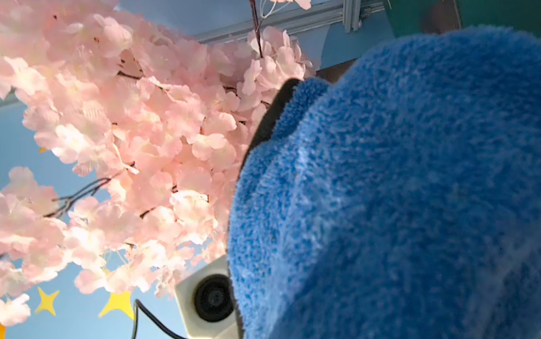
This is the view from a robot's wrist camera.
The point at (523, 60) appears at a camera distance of 7.3 cm.
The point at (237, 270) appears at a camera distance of 11.2 cm.
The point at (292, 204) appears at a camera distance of 8.9 cm.
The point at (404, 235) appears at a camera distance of 7.0 cm.
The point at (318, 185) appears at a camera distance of 8.4 cm.
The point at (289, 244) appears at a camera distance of 8.5 cm.
